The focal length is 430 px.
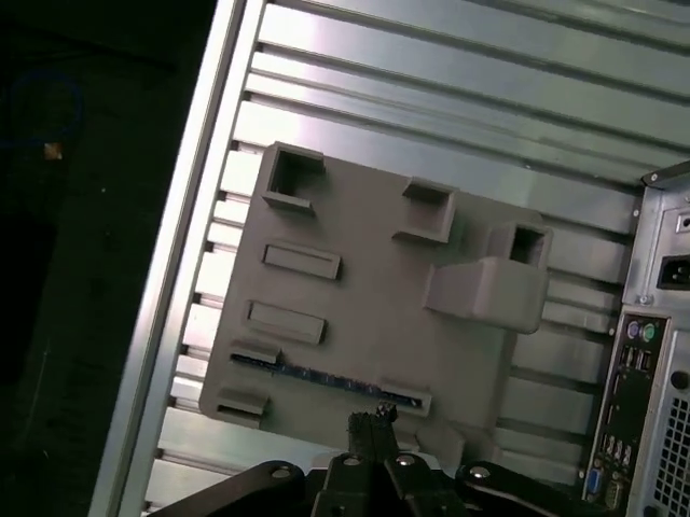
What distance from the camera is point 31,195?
3.672 ft

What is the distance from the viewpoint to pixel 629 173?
330mm

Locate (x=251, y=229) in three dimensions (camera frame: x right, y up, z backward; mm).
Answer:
(-68, 26, -316)

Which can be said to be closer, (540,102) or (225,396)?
(225,396)

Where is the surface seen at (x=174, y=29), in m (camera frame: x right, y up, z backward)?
(-0.455, 0.632, -1.137)

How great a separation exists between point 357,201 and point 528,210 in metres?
0.130

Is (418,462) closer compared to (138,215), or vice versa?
(418,462)

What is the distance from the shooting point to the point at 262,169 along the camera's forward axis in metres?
0.320

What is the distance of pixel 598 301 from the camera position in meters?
0.327

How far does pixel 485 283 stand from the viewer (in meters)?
0.181

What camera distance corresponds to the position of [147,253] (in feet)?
3.647

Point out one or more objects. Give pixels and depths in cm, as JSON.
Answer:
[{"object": "grey fixture", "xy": [367, 280], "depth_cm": 31.6}]

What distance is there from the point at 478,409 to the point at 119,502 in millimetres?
277

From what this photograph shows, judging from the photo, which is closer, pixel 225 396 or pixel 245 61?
pixel 225 396

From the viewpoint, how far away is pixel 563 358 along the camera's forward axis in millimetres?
325

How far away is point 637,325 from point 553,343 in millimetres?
57

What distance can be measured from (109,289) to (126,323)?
0.333ft

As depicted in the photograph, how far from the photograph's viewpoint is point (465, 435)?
0.299 metres
